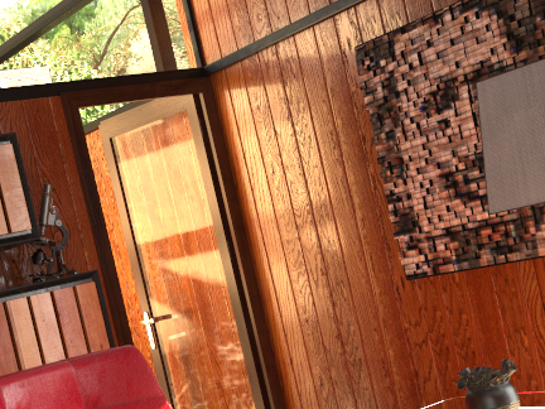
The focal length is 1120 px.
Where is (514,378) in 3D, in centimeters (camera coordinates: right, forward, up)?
(83, 388, -60)

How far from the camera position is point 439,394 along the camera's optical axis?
4157mm

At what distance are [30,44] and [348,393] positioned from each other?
1891 millimetres

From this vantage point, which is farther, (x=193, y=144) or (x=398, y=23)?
(x=193, y=144)

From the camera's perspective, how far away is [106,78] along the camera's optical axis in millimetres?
4633

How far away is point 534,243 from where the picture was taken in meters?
3.66

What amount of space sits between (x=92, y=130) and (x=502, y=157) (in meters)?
3.67

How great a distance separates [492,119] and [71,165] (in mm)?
2428

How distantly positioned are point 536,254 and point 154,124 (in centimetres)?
210

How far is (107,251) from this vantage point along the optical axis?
4.47m

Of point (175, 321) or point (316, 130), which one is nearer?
point (316, 130)

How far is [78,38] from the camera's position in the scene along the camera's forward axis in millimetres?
4599

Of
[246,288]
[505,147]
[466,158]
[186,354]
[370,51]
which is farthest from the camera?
[186,354]

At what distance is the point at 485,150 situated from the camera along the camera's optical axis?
2.39m

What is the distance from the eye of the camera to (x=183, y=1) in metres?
4.96

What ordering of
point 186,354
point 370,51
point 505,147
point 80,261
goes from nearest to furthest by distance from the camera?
point 505,147 → point 370,51 → point 80,261 → point 186,354

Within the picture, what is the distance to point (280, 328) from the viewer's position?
4.82 meters

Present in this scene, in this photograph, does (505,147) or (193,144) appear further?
(193,144)

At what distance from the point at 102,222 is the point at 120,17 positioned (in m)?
0.89

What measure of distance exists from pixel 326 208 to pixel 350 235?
16 centimetres

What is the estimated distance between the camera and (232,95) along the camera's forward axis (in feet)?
15.9

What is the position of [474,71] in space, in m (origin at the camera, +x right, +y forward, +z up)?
(0.65, 3.75, 0.43)

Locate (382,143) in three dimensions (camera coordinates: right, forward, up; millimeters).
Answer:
(395, 4108, 216)
